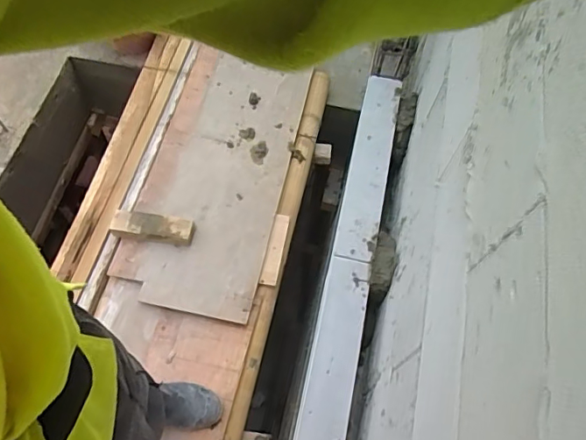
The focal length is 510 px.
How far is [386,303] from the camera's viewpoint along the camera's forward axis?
3.980ft

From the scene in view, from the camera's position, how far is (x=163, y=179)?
5.002ft

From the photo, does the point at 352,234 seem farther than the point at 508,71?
Yes

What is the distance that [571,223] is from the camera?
444 mm

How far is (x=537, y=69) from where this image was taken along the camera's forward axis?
1.933ft

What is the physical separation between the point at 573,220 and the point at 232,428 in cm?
97.4

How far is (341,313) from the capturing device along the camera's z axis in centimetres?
120.9

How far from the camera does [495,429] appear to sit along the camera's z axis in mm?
484

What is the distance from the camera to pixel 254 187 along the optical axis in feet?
5.032

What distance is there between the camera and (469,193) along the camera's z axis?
0.739 meters

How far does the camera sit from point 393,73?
5.362 feet

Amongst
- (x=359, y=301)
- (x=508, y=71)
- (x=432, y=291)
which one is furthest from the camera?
(x=359, y=301)

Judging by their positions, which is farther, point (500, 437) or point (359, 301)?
point (359, 301)

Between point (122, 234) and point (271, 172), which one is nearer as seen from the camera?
point (122, 234)

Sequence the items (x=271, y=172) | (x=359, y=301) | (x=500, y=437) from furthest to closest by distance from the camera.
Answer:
(x=271, y=172)
(x=359, y=301)
(x=500, y=437)

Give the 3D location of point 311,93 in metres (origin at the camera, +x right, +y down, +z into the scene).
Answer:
(0.061, -0.417, 1.683)

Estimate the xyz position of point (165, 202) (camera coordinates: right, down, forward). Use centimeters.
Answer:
(-36.9, -5.2, 148.7)

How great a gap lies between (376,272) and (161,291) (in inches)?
21.53

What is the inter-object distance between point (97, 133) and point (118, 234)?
1.020m

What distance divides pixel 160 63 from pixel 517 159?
4.780ft

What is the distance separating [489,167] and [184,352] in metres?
0.887

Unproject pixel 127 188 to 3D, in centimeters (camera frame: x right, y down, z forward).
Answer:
(-50.0, -9.7, 154.4)

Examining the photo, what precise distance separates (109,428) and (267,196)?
1093 millimetres
